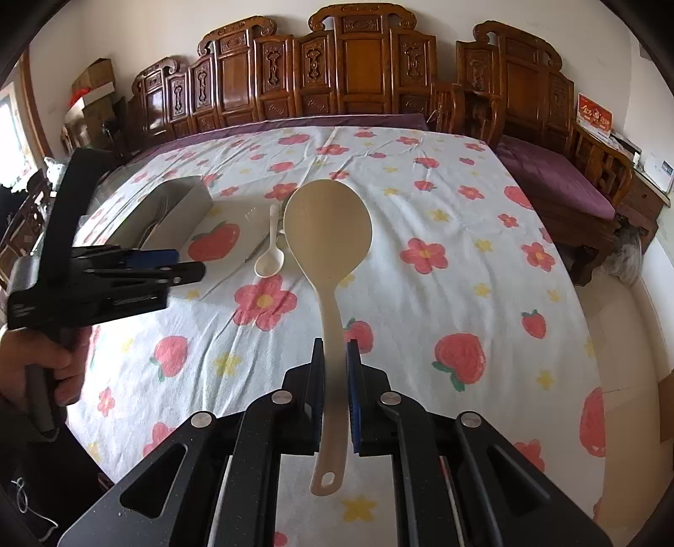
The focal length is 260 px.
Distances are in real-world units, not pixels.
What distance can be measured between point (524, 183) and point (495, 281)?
0.626 m

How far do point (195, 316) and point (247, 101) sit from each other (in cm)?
139.6

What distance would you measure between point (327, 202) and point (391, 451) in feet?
0.441

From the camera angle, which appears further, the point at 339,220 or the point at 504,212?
the point at 504,212

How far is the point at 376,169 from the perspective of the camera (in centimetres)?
41.9

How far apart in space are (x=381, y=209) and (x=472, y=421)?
0.315m

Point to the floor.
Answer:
(622, 335)

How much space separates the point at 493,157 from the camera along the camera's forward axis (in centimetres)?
47.0

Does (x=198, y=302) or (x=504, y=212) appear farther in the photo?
(x=504, y=212)

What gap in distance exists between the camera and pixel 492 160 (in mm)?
460

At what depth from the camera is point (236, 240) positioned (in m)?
0.325

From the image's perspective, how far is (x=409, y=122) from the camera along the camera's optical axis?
0.928 metres

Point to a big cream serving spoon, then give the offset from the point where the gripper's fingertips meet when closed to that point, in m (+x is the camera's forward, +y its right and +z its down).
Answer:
(328, 228), offset (0.020, -0.005, -0.069)

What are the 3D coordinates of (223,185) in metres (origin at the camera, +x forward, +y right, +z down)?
(0.436, -0.213, -0.187)

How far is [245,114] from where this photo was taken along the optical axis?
116.3 cm

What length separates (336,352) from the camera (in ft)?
0.378

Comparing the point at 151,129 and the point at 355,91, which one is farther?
the point at 151,129

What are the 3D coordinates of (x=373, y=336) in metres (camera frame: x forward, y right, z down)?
(0.224, 0.033, 0.046)

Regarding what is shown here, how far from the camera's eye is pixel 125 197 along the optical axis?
20.40 inches
